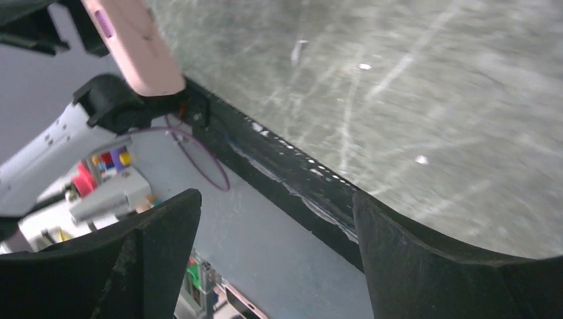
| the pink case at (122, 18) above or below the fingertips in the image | above |
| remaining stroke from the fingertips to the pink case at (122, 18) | 13.3cm |
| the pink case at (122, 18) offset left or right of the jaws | left by 11.6cm |
